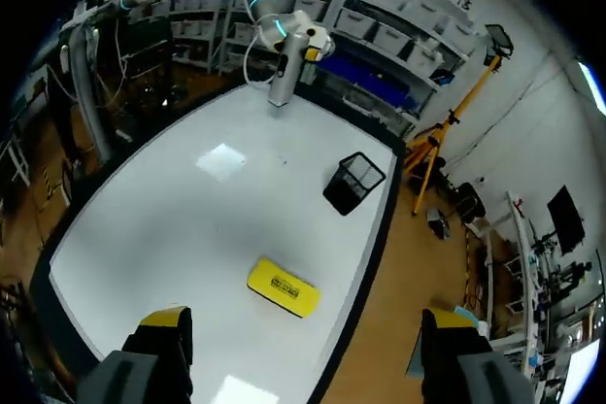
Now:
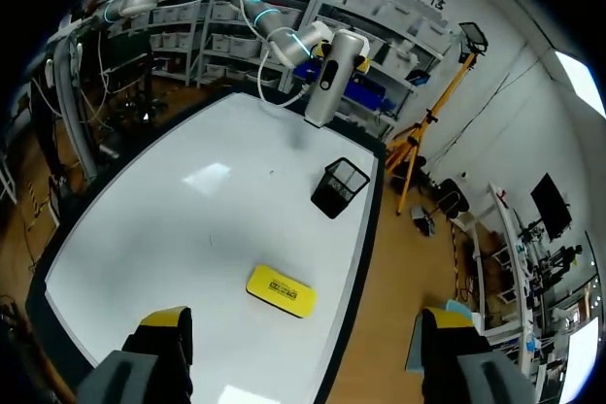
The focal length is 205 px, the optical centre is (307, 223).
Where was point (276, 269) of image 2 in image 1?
[279, 265]
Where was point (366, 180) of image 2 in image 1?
[382, 177]
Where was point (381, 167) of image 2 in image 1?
[399, 165]
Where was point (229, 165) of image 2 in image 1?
[243, 154]
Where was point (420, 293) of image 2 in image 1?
[427, 298]
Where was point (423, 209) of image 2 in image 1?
[439, 211]
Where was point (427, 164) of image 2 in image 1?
[446, 166]
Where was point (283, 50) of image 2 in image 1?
moved
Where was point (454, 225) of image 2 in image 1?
[469, 230]
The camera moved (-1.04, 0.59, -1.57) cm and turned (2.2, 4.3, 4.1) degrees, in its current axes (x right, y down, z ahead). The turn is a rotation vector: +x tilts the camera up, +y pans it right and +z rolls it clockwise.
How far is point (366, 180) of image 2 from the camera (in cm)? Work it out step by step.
In image 1: (382, 177)
Lens distortion: small
Corrected for the turn = (382, 177) rotated by (-2.2, -4.3, -4.1) degrees = (361, 182)
Disparity in x = 361 - 366 = -5 px, too small to triangulate
Estimated depth ≈ 40.9 cm
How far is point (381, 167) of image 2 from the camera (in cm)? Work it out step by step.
In image 1: (399, 165)
Lens distortion: too large to triangulate
Estimated depth ≈ 64.0 cm
